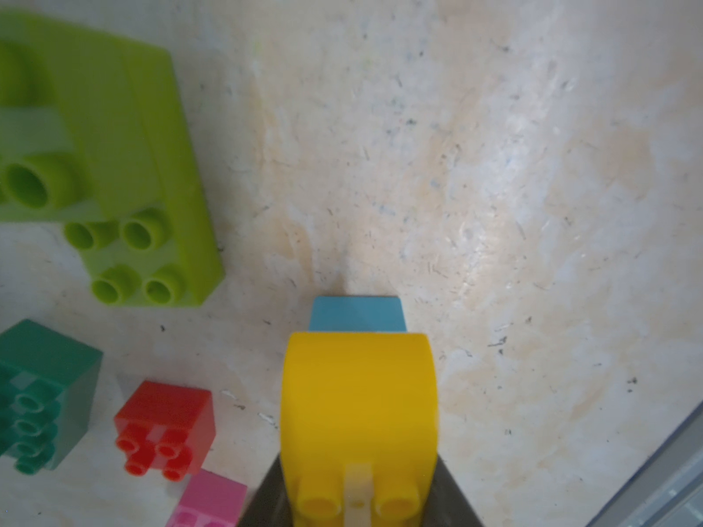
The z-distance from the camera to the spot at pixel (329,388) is 6cm.
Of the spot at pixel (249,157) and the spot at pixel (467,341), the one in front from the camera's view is the spot at pixel (249,157).
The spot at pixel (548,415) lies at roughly 13cm from the camera.
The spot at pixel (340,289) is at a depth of 10cm.
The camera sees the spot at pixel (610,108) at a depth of 8cm.
